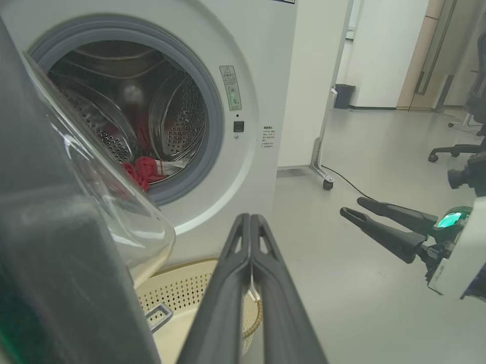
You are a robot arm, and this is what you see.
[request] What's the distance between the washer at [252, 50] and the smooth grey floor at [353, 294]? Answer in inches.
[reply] 26.1 inches.
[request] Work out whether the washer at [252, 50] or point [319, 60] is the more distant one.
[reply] Point [319, 60].
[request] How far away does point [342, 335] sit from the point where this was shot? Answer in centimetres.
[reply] 57.7 centimetres.
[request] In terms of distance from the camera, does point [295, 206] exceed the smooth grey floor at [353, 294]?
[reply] Yes.
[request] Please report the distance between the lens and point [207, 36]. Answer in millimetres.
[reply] 374 millimetres.
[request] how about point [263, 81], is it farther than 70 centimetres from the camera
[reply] No.
